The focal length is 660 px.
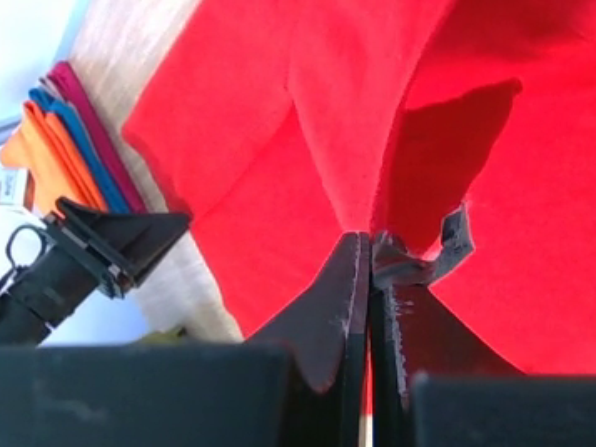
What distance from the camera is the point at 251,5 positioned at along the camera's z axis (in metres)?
0.443

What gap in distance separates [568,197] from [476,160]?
0.168 feet

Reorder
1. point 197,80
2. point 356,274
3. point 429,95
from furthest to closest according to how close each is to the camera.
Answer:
point 197,80 > point 429,95 > point 356,274

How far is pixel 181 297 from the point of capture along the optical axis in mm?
849

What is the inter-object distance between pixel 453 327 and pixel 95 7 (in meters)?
0.655

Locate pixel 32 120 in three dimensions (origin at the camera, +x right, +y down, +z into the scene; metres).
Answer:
(-0.295, -0.117, 0.765)

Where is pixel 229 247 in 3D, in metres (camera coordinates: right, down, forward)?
(-0.065, 0.023, 0.662)

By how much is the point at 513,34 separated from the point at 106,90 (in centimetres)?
55.2

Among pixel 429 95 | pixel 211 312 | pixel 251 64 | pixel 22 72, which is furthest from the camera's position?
pixel 22 72

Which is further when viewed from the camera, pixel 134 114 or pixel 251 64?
pixel 134 114

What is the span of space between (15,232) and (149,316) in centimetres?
40.3

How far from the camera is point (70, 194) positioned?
0.777 meters

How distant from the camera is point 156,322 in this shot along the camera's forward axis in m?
0.986

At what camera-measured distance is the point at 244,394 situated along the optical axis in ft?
0.115

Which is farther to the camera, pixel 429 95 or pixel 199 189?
pixel 199 189

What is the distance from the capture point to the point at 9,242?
62.6 centimetres

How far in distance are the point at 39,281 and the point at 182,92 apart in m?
0.211

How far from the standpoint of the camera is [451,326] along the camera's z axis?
8.8cm

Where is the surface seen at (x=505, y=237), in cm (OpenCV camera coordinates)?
(11.5, 0.8, 35.4)

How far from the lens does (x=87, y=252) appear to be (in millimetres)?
628

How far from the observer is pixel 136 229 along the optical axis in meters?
0.651

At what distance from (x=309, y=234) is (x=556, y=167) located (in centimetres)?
25.3
